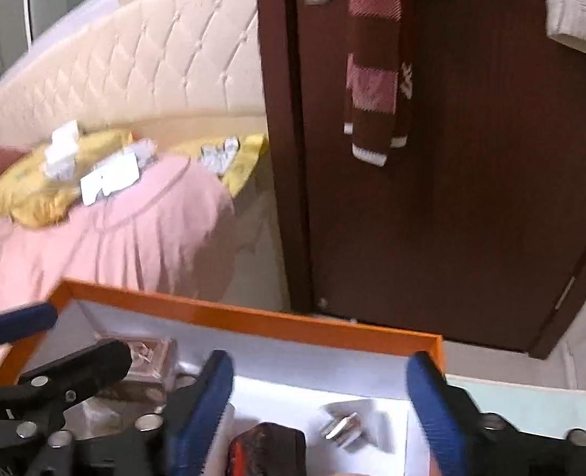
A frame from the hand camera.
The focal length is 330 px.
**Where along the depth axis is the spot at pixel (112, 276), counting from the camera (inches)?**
16.4 inches.

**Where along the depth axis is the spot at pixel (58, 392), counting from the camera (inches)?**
3.2 inches.

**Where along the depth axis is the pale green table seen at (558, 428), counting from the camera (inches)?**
5.0 inches.

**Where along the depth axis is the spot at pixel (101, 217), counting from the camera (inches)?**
22.8 inches.

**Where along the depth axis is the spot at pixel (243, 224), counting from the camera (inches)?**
25.9 inches.

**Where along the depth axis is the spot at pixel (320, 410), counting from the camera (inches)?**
6.6 inches.

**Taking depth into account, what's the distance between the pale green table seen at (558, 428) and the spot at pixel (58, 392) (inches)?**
10.4 inches.

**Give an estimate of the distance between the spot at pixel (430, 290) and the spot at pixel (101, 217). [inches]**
30.1 inches.

